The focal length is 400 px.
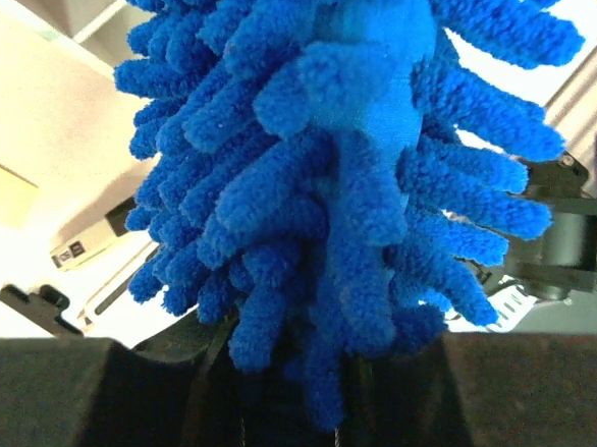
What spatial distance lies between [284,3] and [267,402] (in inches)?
2.90

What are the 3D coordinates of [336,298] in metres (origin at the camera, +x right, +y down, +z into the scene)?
(0.007, 0.013, 0.070)

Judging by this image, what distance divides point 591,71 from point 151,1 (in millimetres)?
489

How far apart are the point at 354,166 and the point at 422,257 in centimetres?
2.8

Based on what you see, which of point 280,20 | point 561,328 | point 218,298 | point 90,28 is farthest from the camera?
point 561,328

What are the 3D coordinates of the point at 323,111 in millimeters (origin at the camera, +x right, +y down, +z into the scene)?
(4, -18, 65)

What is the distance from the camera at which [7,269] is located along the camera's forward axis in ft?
1.40

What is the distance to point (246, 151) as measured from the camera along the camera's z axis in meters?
0.07

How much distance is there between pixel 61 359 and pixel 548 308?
518 mm

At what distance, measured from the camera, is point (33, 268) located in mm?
429

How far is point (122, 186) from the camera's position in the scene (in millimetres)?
423

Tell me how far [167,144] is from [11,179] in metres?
0.44

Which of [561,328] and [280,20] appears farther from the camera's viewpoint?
[561,328]

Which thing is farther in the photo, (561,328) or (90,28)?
(561,328)

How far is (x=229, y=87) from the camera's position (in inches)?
2.77

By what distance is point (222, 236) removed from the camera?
0.07 metres

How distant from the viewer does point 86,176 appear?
42.1cm

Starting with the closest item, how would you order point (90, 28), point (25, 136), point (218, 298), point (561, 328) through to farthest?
point (218, 298)
point (90, 28)
point (25, 136)
point (561, 328)

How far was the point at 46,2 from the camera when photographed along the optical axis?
11.19 inches

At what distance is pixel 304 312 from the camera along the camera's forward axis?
7.8 cm

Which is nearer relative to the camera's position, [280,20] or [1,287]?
[280,20]

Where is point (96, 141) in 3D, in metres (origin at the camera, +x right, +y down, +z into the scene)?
(-0.214, -0.087, 0.418)

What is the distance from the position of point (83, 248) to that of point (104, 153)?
0.344ft
